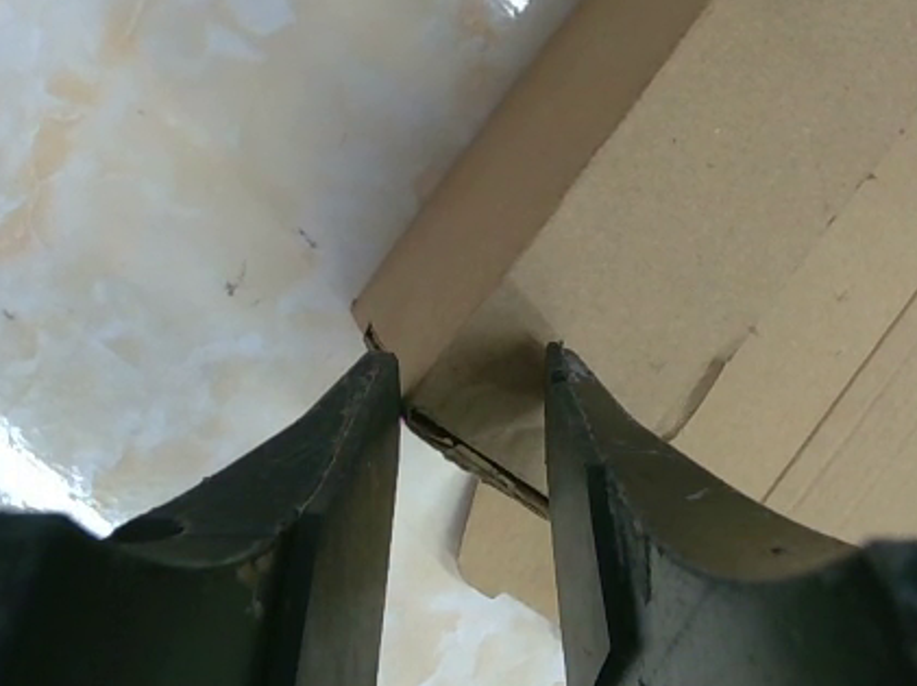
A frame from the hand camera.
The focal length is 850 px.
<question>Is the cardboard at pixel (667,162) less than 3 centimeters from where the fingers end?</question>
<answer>Nope</answer>
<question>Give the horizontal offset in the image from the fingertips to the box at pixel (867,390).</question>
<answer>12.4 centimeters to the right.</answer>
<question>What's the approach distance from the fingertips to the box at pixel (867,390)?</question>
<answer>About 5.9 centimeters along the axis.</answer>
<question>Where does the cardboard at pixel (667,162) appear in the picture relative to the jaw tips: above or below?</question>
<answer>In the picture, the cardboard at pixel (667,162) is above the jaw tips.</answer>
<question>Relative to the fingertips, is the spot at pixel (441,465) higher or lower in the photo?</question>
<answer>In the photo, the spot at pixel (441,465) appears lower than the fingertips.</answer>
